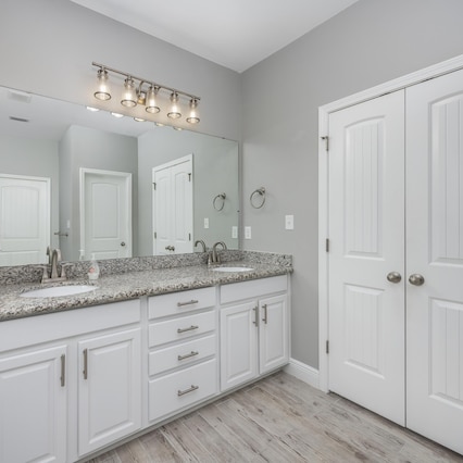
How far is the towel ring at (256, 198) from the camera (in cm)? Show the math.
Opposite edges: (258, 188), (258, 209)
Physical size ≈ 20.1 cm
Size in the image = 209 - 188 = 21 px
Focal length ≈ 280 px
Depth = focal length · physical size / size in the image = 280 · 20.1 / 21 = 268.0 cm
